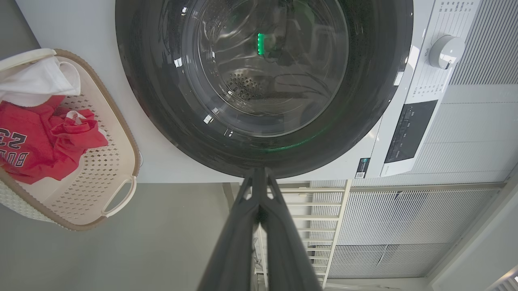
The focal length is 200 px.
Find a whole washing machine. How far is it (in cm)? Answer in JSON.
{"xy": [292, 86], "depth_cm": 42.4}
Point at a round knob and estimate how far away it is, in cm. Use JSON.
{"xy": [443, 51], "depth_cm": 38.8}
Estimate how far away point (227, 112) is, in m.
0.453
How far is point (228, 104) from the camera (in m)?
0.448
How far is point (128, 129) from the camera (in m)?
0.438
